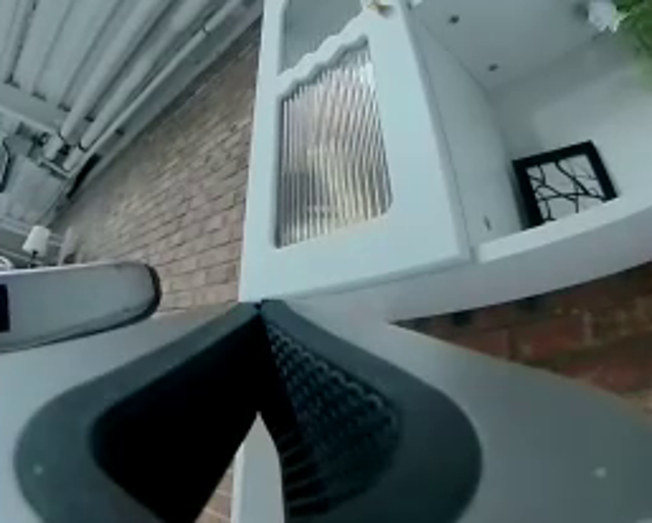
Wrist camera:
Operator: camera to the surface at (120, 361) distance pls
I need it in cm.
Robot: approx. 7.8 cm
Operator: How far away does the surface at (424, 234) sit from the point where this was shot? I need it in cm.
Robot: approx. 33.0 cm
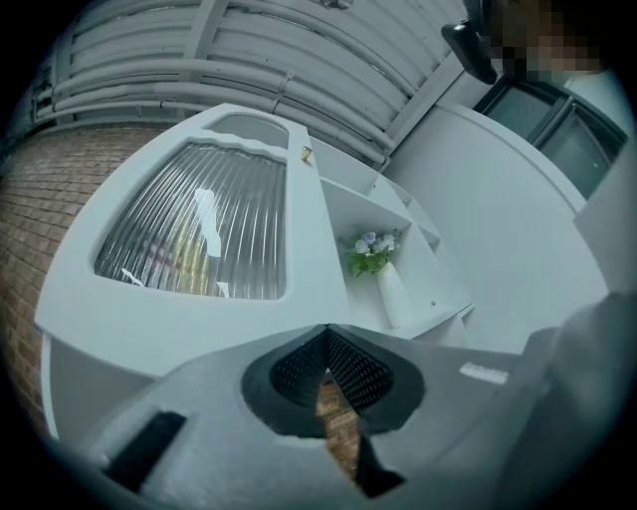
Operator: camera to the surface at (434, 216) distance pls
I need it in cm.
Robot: approx. 92.4 cm
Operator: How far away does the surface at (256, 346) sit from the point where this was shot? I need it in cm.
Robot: approx. 7.1 cm
